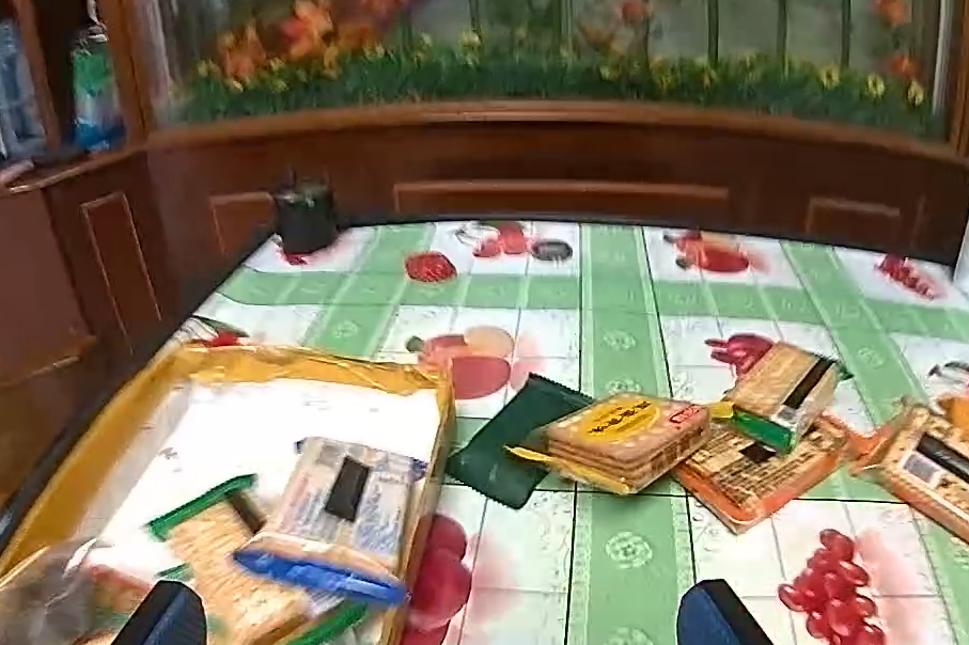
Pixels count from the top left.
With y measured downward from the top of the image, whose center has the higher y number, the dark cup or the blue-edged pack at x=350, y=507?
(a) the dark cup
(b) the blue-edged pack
b

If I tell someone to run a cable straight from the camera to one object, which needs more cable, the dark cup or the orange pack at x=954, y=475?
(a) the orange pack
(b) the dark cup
b

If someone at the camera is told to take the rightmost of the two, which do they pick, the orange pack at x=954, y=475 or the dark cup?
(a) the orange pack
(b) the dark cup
a

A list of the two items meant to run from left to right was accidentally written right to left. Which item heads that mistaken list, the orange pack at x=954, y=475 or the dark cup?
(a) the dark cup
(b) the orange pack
b

